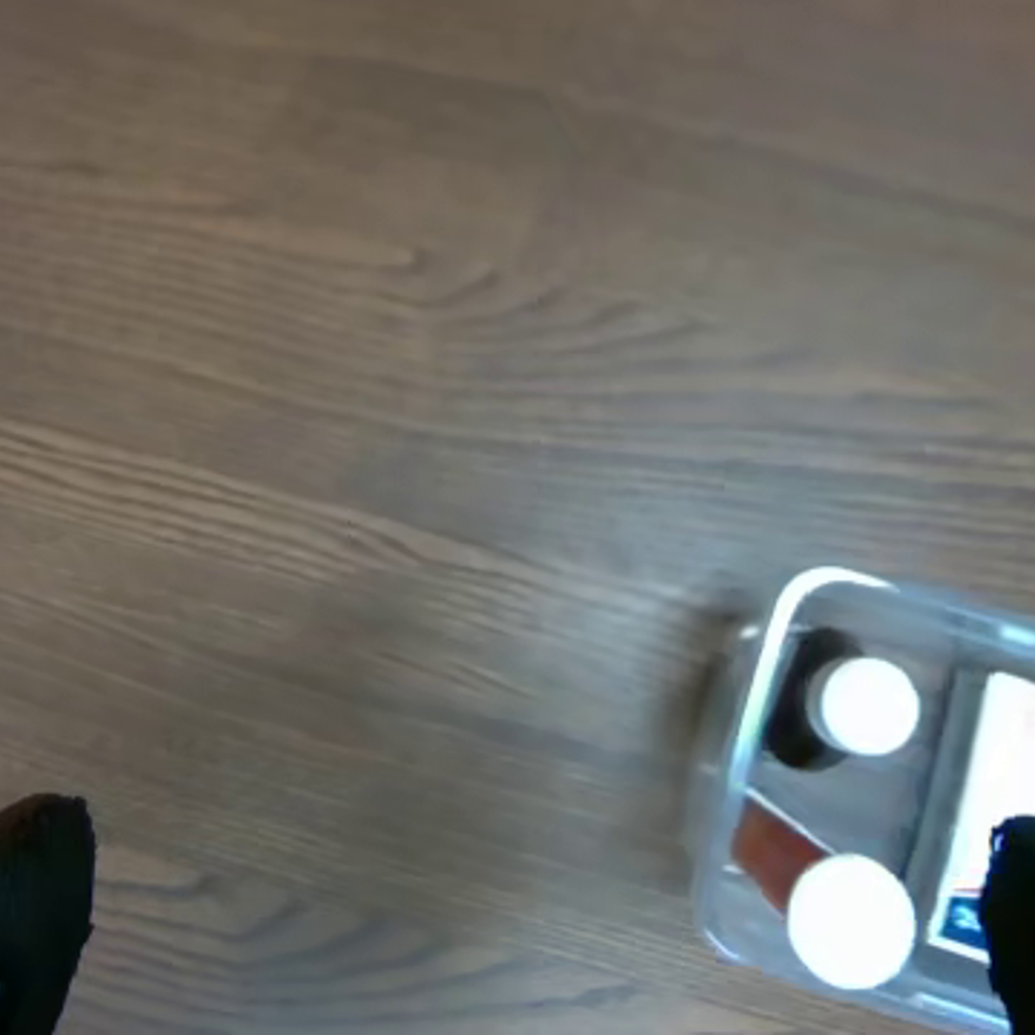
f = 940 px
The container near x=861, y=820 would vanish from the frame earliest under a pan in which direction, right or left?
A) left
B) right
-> A)
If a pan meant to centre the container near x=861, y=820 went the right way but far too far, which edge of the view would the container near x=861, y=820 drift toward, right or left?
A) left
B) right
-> A)
